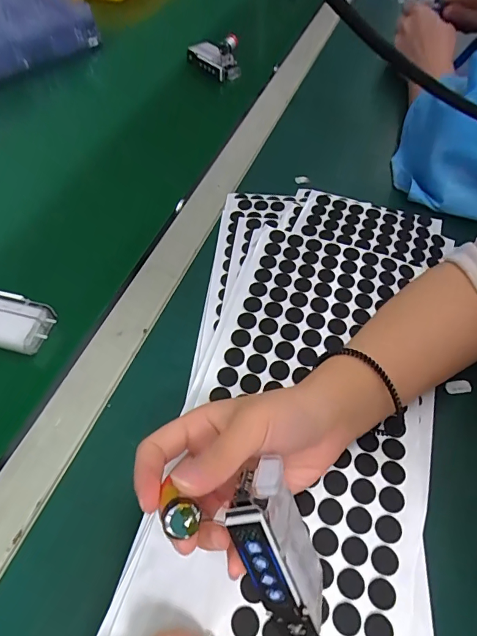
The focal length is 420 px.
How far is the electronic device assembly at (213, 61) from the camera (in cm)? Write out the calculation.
Endpoints: (187, 57), (234, 57)
True span ≈ 6.9 cm
Span in the image = 234 - 187 = 47 px
Depth = focal length * true span / span in the image = 420 * 6.9 / 47 = 61.7 cm
